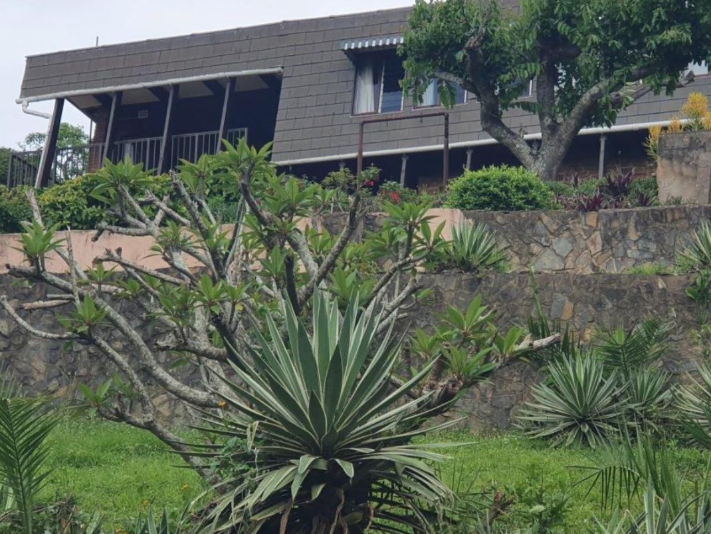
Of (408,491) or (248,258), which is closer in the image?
(408,491)

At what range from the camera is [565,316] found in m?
15.0

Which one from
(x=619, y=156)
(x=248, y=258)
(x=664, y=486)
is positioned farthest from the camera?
(x=619, y=156)

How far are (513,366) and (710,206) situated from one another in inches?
183

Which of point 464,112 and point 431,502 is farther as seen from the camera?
point 464,112

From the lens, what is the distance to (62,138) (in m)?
39.3

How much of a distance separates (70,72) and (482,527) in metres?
24.8

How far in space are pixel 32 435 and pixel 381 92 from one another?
801 inches

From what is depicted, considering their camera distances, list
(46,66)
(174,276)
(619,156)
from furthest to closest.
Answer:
(46,66)
(619,156)
(174,276)

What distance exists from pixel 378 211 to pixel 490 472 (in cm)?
818

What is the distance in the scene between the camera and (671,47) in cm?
2128

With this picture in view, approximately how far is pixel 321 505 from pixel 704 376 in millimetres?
5988

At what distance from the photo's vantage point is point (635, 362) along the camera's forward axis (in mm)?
13192

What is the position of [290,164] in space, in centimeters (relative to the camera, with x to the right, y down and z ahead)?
(-137, -215, 2746)

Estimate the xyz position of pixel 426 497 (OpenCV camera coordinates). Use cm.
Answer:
(40, 131, 740)

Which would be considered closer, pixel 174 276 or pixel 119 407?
pixel 119 407

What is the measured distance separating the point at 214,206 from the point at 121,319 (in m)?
10.5

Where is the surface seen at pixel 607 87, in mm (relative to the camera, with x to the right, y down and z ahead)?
(4170, -2978, 21409)

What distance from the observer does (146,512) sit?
9128mm

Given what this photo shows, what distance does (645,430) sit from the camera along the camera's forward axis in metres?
11.4

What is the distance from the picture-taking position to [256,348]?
7986 millimetres

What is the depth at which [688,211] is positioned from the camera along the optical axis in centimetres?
1737

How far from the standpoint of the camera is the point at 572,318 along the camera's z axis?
15.0 m
